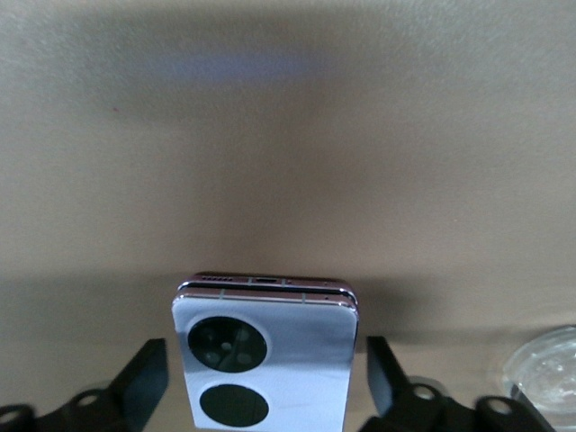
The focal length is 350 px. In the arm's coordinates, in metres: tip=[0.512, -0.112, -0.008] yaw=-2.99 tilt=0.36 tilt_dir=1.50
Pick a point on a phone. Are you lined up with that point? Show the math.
Phone: at (263, 361)
Spot straight below the gripper: (267, 344)
Error right in the picture ≈ 0.000 m
Error up in the picture ≈ 0.005 m, after correcting for the viewing angle (in raw pixels, the point is below the landing spot)
Picture right, in the arm's axes = (cos(yaw), sin(yaw)) = (cos(-2.99), sin(-2.99)) = (-0.989, -0.151)
Picture up, in the arm's axes = (-sin(yaw), cos(yaw)) = (0.151, -0.989)
Move = error right · picture right + error up · picture up = 0.000 · (-0.989, -0.151) + 0.005 · (0.151, -0.989) = (0.001, -0.005) m
Goal = tip + move = (0.512, -0.112) + (0.001, -0.005) = (0.513, -0.117) m
Length of the move = √(0.001² + (-0.005)²) = 0.005 m
Lined up (within 0.02 m)? 0.005 < 0.02, so yes
